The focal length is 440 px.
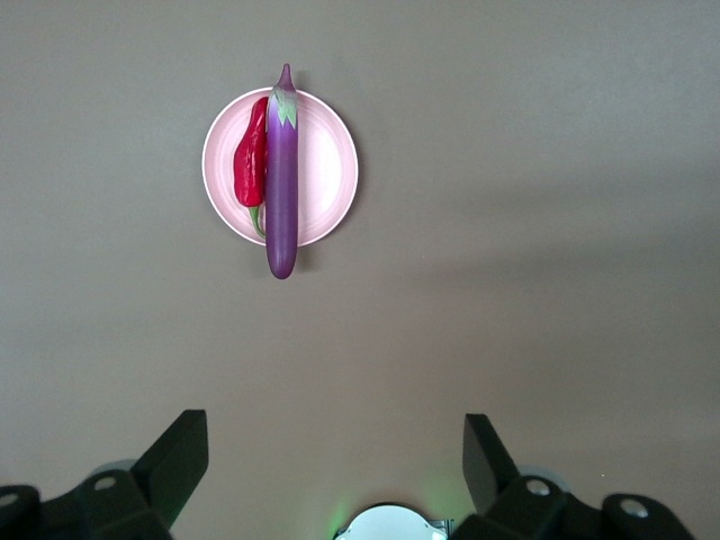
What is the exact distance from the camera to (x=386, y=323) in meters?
0.622

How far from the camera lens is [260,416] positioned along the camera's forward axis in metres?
0.669

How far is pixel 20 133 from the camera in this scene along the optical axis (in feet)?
1.874

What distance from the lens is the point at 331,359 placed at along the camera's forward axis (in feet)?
2.098

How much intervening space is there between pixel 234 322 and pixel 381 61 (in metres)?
0.404

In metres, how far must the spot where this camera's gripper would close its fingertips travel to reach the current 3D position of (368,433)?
0.537

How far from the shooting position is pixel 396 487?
0.693 meters

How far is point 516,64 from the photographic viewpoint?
52.9 cm

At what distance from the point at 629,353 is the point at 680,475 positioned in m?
0.230

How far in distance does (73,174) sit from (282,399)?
428 millimetres

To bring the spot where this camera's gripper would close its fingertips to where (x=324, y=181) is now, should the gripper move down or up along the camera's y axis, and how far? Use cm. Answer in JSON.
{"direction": "up", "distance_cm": 18.3}

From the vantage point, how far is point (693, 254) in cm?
57.9

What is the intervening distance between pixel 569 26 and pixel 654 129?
0.167 meters

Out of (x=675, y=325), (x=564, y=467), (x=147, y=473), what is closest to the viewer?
(x=147, y=473)

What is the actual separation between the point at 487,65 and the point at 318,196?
0.264 m

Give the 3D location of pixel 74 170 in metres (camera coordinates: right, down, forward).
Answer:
(-0.389, -0.141, 0.582)

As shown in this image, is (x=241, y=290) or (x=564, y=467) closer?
(x=241, y=290)

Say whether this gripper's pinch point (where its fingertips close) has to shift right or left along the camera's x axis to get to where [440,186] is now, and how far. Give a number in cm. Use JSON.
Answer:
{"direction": "right", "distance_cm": 11.1}

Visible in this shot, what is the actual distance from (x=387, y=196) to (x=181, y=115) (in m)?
0.286

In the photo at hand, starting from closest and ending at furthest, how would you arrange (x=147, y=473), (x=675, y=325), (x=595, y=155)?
(x=147, y=473) < (x=595, y=155) < (x=675, y=325)

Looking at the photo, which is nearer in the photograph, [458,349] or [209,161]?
[209,161]

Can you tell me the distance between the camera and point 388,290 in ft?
1.999

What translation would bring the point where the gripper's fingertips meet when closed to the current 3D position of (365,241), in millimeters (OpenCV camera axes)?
(12, -108, 428)

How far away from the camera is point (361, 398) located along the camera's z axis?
0.654 meters

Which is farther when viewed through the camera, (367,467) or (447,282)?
(367,467)

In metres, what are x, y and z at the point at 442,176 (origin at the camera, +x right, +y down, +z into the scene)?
(0.103, -0.128, 0.566)

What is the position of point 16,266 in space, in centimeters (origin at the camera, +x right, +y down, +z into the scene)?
(-49.8, -1.3, 62.0)
